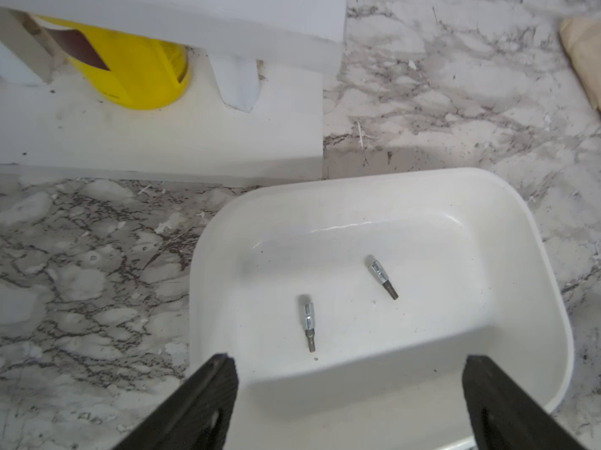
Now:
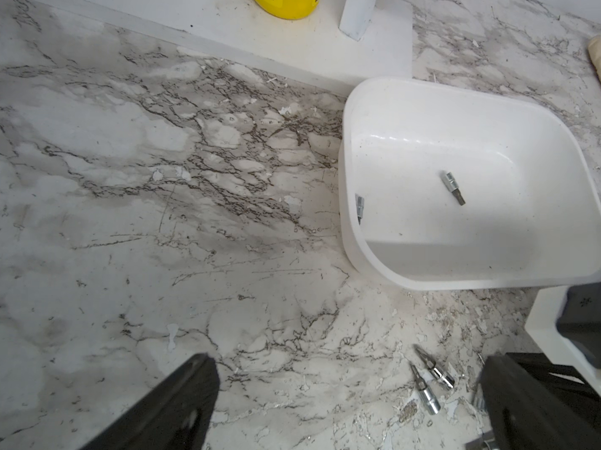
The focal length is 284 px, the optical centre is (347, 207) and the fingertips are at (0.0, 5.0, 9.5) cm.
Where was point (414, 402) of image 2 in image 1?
out of view
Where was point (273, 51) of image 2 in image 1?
[134, 159]
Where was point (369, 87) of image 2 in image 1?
[235, 209]
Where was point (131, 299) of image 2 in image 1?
out of view
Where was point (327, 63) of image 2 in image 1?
[208, 154]
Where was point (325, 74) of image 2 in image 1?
[205, 171]
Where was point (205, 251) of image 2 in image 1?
[63, 448]
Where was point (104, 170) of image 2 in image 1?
out of view
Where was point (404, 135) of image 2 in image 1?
[313, 227]
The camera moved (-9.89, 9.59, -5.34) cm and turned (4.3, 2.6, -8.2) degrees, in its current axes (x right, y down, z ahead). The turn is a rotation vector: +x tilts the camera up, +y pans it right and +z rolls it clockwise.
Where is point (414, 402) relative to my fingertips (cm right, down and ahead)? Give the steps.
Same point in image 1: out of view, so can't triangulate
Depth by eye ≈ 22.2 cm
Right of the camera ≈ 5.2 cm
Down from the camera ≈ 14.3 cm
Offset = (right, down, depth) − fingertips = (5.2, 14.3, 22.2) − (0.0, 5.0, 9.5) = (5.2, 9.3, 12.7) cm
Between the fingers? no
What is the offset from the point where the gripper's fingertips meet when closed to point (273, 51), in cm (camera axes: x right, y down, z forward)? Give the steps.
Same point in image 1: (134, 159)
Lens distortion: small
Corrected for the turn = (134, 159) rotated by (-4.3, -2.6, 8.2) degrees = (124, 148)
Shift in x = 124 − 273 = -149 px
Pixels from centre = 124 − 347 = -223 px
Depth = (focal length × move right − pixels from centre × move ahead) ÷ shift = (284 × (-9.89) − (-223) × (-5.34)) ÷ (-149) = (-2808.76 − 1190.82) ÷ (-149) = -3999.58 ÷ (-149) = 26.8 cm
Right of the camera ≈ -7.1 cm
Down from the camera ≈ -13.9 cm
Offset = (right, down, depth) − fingertips = (-7.1, -13.9, 26.8) − (0.0, 5.0, 9.5) = (-7.1, -18.9, 17.3) cm
Between the fingers? no
